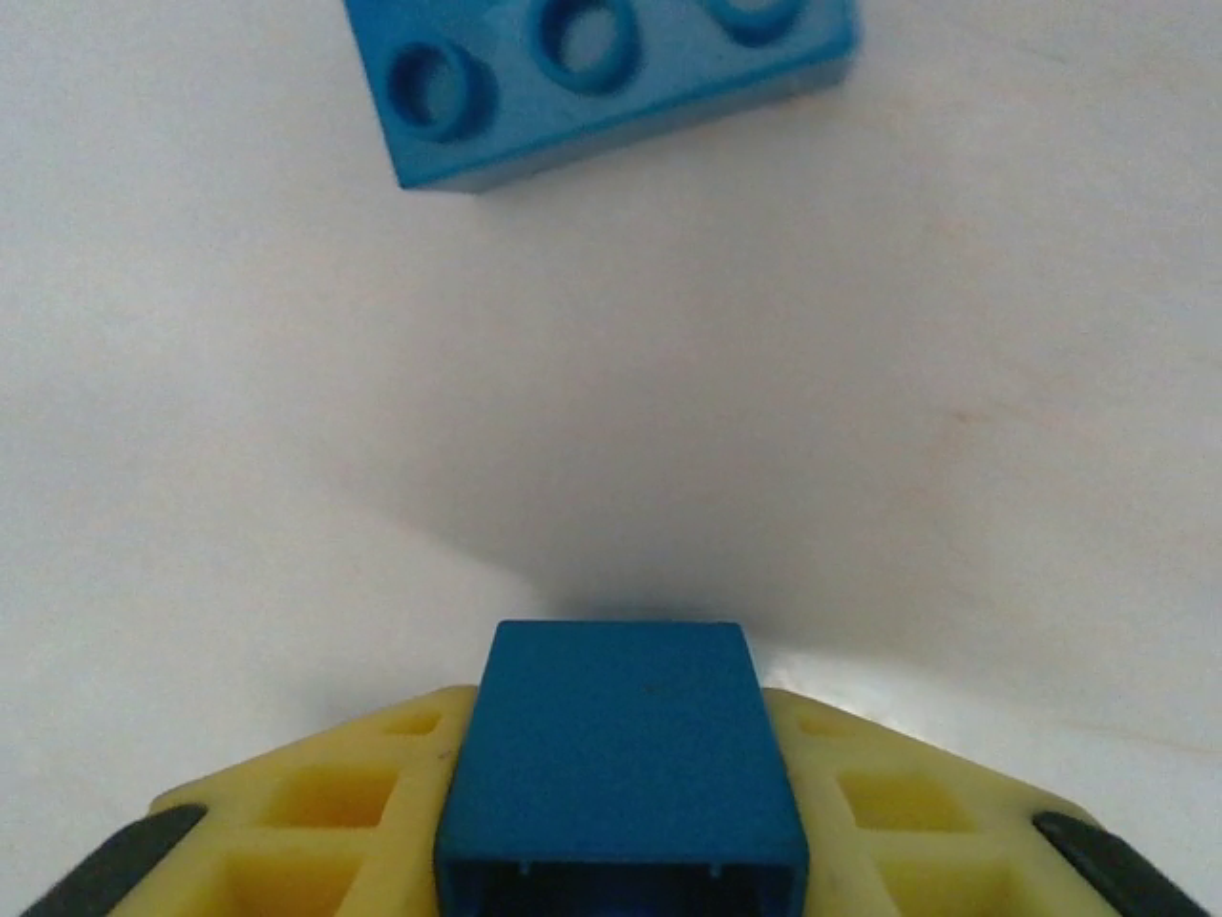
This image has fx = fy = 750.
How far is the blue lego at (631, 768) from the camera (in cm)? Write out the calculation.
Real size ~ 3.1 cm
Edge pixels: (455, 768), (785, 768)
Size in the image = 785 - 455 = 330 px
Depth = focal length * real size / size in the image = 750 * 3.1 / 330 = 7.0 cm
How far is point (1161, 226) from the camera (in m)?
0.08
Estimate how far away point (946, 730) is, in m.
0.10
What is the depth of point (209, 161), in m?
0.10
